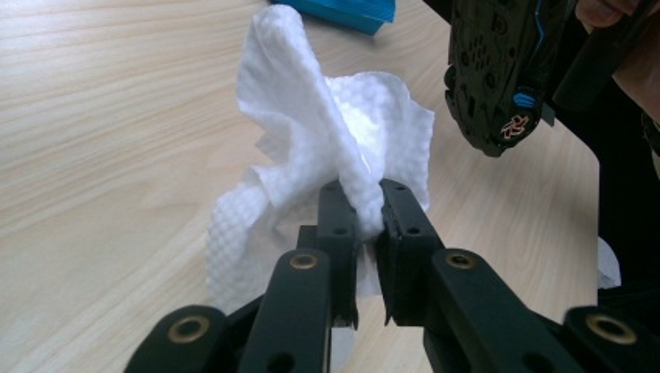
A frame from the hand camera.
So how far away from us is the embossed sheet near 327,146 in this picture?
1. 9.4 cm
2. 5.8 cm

1

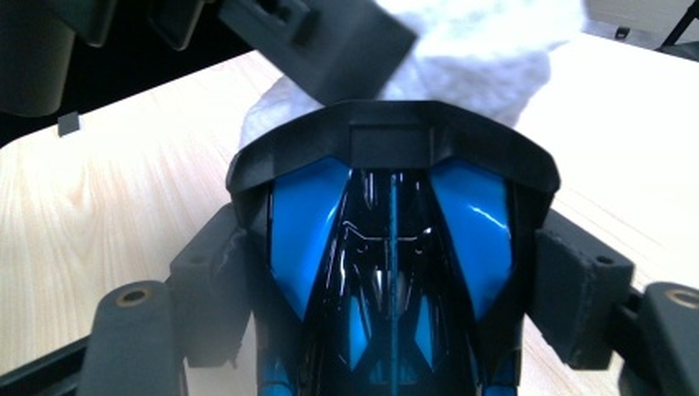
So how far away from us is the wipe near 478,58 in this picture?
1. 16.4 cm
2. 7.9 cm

2

